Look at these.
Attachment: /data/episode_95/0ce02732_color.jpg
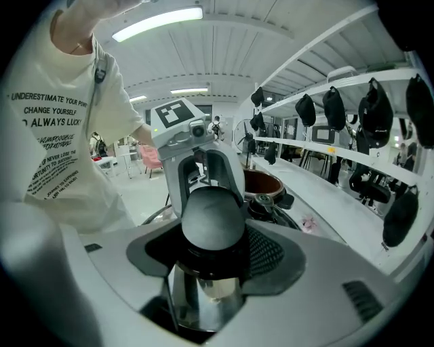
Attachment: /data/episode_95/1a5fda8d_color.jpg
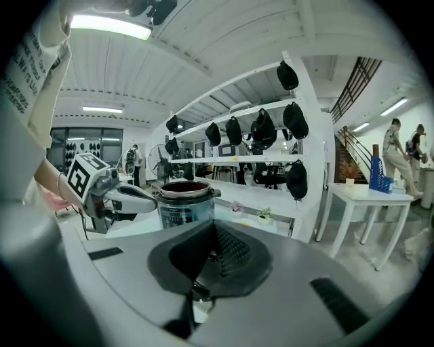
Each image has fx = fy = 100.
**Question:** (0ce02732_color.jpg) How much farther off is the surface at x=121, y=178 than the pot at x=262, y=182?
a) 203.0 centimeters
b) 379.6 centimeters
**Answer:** a)

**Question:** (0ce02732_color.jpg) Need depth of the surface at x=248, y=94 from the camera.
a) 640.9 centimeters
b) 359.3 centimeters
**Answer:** b)

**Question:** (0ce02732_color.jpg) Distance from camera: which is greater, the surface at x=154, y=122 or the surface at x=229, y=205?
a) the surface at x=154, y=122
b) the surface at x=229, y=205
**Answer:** a)

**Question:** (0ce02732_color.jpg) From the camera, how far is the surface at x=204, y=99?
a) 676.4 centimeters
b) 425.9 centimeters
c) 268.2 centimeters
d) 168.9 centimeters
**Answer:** b)

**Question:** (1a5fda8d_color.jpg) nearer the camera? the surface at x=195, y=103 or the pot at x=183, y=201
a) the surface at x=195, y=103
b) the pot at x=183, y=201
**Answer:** b)

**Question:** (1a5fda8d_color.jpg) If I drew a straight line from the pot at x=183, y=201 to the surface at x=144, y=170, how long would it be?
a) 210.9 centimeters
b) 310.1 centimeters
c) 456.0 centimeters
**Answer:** c)

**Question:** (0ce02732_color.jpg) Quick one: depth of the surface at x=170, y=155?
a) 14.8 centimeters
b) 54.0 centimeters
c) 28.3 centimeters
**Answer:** a)

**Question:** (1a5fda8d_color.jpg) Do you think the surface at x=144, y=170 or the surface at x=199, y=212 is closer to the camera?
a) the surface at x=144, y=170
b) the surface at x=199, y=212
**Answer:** b)

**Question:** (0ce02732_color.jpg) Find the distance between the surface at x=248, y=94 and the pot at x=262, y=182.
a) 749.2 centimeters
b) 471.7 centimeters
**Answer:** b)

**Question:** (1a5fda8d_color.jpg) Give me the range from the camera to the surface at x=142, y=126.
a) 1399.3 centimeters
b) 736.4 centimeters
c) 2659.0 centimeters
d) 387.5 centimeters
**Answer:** d)

